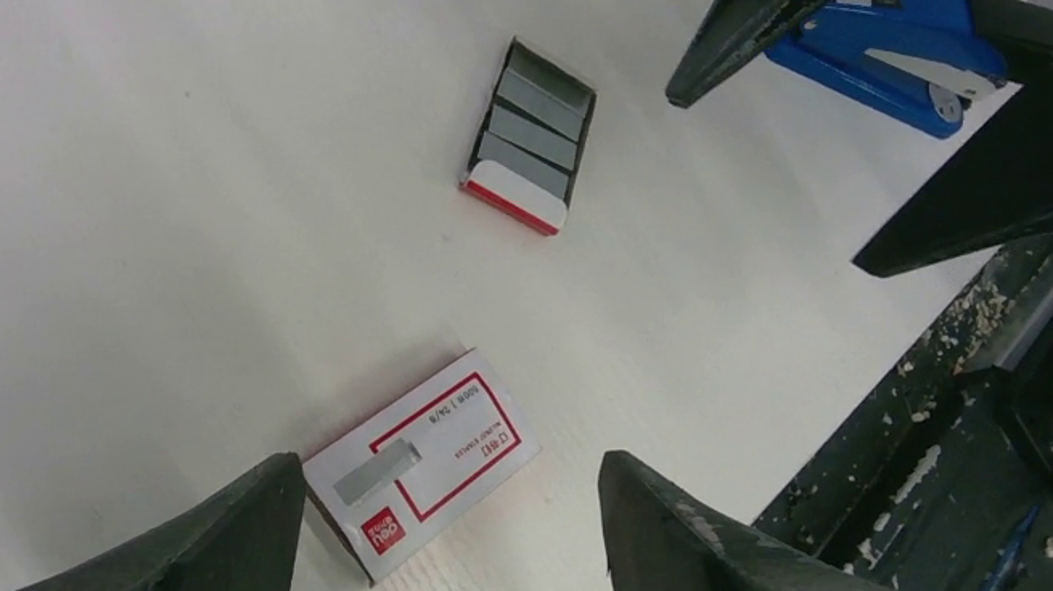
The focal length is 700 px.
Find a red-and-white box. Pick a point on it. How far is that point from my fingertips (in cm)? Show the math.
Where the fingertips would meet: at (450, 466), depth ~ 14.9 cm
Red-and-white box: at (431, 453), depth ~ 20.2 cm
Ahead = object depth - fingertip depth = 20.2 - 14.9 = 5.3 cm
Right of the fingertips ~ -0.6 cm
Down from the fingertips ~ 0.3 cm
Total distance = sqrt(ahead**2 + right**2 + down**2) = sqrt(5.3**2 + (-0.6)**2 + 0.3**2) = 5.3 cm
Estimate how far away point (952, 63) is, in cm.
34.8
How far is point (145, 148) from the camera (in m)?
0.202
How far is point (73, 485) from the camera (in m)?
0.173
